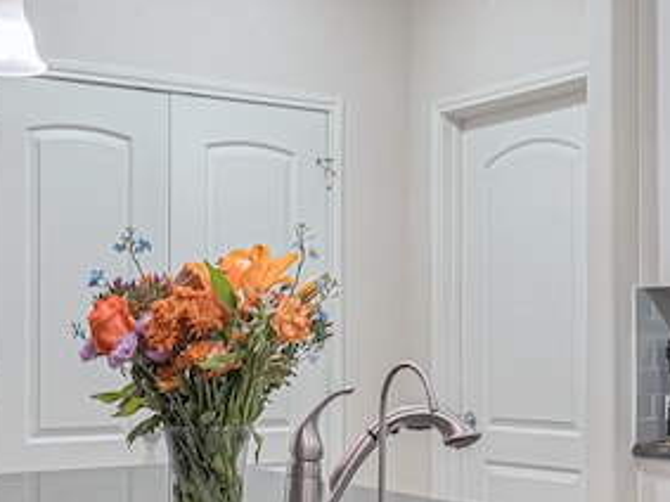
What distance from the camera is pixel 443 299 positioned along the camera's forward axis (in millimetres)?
4803

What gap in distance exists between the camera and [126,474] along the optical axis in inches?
119

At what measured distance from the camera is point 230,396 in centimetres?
174

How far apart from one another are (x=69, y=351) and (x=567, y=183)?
1.72m

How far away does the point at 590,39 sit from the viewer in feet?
13.2

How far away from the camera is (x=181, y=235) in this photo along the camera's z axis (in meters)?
4.52

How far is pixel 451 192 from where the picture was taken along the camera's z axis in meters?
4.82

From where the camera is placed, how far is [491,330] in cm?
465

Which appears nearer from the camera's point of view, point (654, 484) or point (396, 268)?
point (654, 484)

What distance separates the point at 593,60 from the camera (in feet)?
13.1

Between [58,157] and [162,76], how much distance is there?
1.48ft

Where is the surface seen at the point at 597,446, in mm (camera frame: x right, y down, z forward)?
(800, 595, 3932)

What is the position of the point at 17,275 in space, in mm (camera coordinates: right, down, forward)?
(-981, 81, 4226)

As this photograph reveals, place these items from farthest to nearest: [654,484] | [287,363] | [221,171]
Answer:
[221,171]
[654,484]
[287,363]

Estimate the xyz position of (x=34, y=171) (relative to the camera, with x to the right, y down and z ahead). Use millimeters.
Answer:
(-938, -245, 4284)

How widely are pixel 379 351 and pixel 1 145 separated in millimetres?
1519

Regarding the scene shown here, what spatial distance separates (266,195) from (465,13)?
96cm

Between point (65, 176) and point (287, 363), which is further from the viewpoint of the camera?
point (65, 176)

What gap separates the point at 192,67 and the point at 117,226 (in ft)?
1.99

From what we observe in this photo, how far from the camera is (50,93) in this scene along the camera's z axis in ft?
14.2

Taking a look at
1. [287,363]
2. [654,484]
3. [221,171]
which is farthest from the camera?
[221,171]

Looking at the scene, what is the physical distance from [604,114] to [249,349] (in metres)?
2.48
